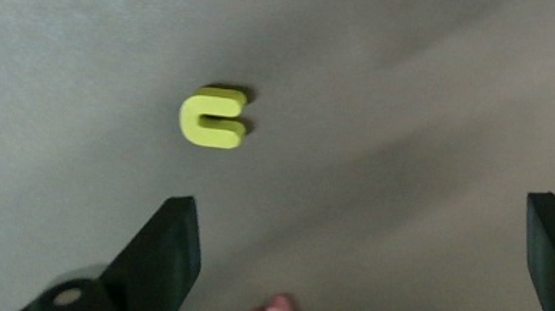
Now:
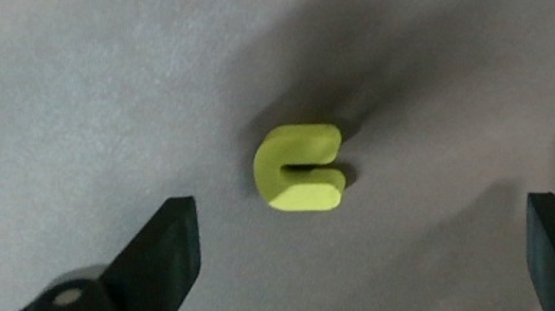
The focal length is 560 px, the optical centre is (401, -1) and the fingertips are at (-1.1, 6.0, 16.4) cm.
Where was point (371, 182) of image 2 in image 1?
[263, 133]
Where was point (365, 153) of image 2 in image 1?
[266, 110]
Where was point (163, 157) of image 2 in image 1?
[117, 97]
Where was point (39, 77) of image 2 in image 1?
[34, 27]
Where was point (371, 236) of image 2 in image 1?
[258, 170]
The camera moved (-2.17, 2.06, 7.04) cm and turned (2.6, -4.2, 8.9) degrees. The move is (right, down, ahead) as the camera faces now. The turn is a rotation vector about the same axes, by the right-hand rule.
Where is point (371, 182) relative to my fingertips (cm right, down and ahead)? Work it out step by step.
Match in image 1: (263, 133)
Lens distortion: small
With the camera's turn undone = (263, 133) rotated by (-2.6, 4.2, -8.9) degrees = (328, 175)
Disparity in x = 328 − 371 = -43 px
Pixels from centre = 328 − 401 = -73 px
Depth = (focal length × move right − pixels from centre × move ahead) / disparity = (560 × (-2.17) − (-73) × 7.04) / (-43) = (-1215.2 − (-513.92)) / (-43) = -701.28 / (-43) = 16.3 cm
Right of the camera = (x − centre x) × depth / focal length = (371 − 401) × 16.3 / 560 = -0.9 cm
Down from the camera = (y − centre y) × depth / focal length = (182 − (-1)) × 16.3 / 560 = 5.3 cm
From the fingertips = (right, down, depth) − fingertips = (-0.9, 5.3, 16.3) − (-1.1, 6.0, 16.4) = (0.2, -0.7, -0.1) cm
Would the fingertips close on that exact spot? yes
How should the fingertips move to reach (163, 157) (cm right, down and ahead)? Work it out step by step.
Match in image 1: (117, 97)
Lens distortion: small, but the parallax is too slight for a reliable depth
Depth ≈ 16.2 cm
Right of the camera = (x − centre x) × depth / focal length = (163 − 401) × 16.2 / 560 = -6.9 cm
Down from the camera = (y − centre y) × depth / focal length = (157 − (-1)) × 16.2 / 560 = 4.6 cm
From the fingertips = (right, down, depth) − fingertips = (-6.9, 4.6, 16.2) − (-1.1, 6.0, 16.4) = (-5.8, -1.4, -0.2) cm
Would the fingertips close on that exact spot? no
